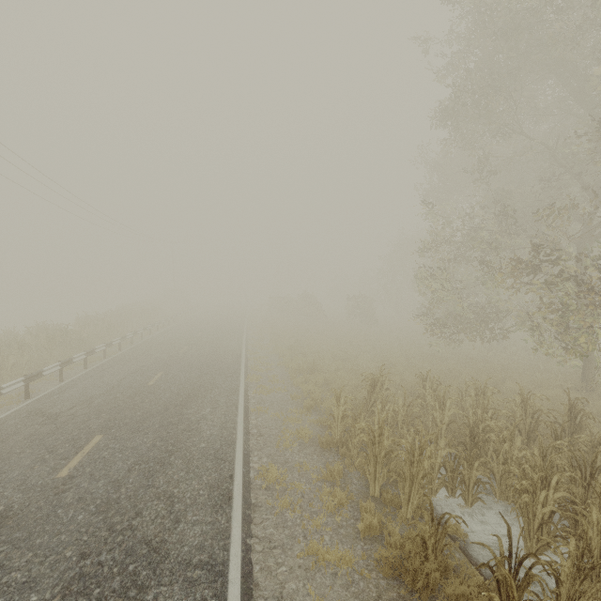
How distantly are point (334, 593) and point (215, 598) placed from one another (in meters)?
1.64

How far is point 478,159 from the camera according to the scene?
45.7 feet

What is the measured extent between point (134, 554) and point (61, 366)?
1106cm

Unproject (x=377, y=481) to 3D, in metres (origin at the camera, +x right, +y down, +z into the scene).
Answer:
(1.60, 3.73, 6.20)

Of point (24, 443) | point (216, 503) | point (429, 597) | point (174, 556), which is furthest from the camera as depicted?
point (24, 443)

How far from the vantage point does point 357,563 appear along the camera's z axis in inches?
185

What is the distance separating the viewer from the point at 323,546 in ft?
16.4

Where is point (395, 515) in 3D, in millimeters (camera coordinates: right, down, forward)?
(1819, 4095, 5734)

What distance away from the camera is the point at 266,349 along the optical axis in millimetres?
20188

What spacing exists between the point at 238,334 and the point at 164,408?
1513 centimetres

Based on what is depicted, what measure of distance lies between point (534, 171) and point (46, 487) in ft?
86.3

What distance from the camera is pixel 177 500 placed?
5711mm

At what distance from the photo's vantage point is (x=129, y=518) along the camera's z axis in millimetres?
5195

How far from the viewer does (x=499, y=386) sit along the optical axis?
514 inches

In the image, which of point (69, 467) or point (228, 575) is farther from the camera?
point (69, 467)

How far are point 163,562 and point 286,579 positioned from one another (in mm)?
1834

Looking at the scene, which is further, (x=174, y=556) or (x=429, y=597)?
(x=174, y=556)

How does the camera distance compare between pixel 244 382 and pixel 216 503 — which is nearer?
pixel 216 503

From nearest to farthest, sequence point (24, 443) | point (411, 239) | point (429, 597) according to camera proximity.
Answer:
point (429, 597)
point (24, 443)
point (411, 239)

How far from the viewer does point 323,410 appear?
1046cm

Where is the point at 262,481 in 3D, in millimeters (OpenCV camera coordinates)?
(-837, 3978, 6613)

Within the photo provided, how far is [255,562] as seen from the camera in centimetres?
464
